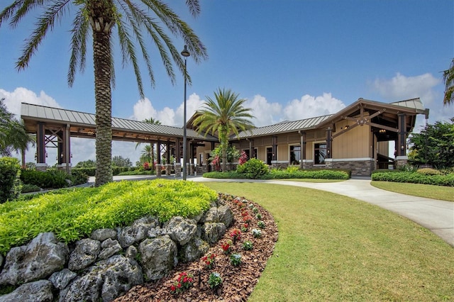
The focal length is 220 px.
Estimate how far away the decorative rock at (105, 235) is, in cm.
329.1
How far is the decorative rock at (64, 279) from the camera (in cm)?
281.2
